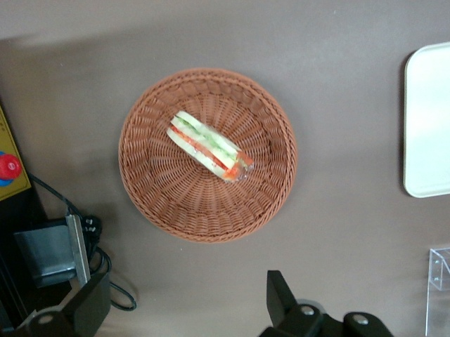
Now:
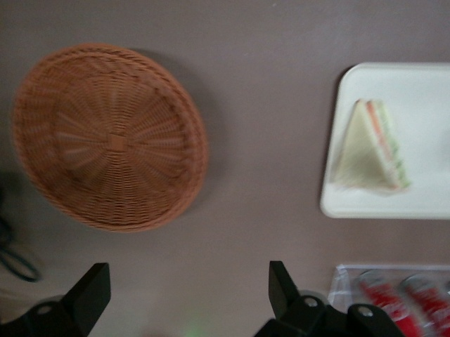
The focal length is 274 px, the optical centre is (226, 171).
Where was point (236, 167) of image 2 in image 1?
[317, 164]
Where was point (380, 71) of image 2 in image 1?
[441, 50]
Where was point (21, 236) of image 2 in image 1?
[118, 265]
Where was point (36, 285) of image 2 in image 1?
[132, 314]
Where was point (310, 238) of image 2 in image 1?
[397, 224]
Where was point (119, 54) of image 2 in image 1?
[211, 74]
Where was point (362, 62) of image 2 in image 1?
[423, 46]
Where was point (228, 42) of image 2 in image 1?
[297, 51]
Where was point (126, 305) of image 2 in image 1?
[220, 324]
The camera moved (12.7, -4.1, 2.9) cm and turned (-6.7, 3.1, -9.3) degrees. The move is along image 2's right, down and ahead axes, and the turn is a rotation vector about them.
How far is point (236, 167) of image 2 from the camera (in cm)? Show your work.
Match in image 1: (317, 164)
Lens distortion: small
With the camera's turn undone = (317, 164) rotated by (6.7, -3.1, 9.3) degrees = (304, 146)
Parallax in x = 304 - 236 = 68 px
Pixels from centre = 304 - 226 = 78 px
Depth = (focal length * move right - pixels from centre * move ahead) / parallax = (274 * 12.7 - 78 * 2.9) / 68 = (3479.8 - 226.2) / 68 = 3253.6 / 68 = 47.8 cm
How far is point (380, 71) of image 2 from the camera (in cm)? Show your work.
Match in image 1: (441, 50)
Lens distortion: small
With the camera's turn undone = (441, 50) rotated by (6.7, -3.1, 9.3) degrees = (447, 52)
Parallax in x = 447 - 380 = 67 px
Pixels from centre = 447 - 226 = 221 px
Depth = (focal length * move right - pixels from centre * move ahead) / parallax = (274 * 12.7 - 221 * 2.9) / 67 = (3479.8 - 640.9) / 67 = 2838.9 / 67 = 42.4 cm
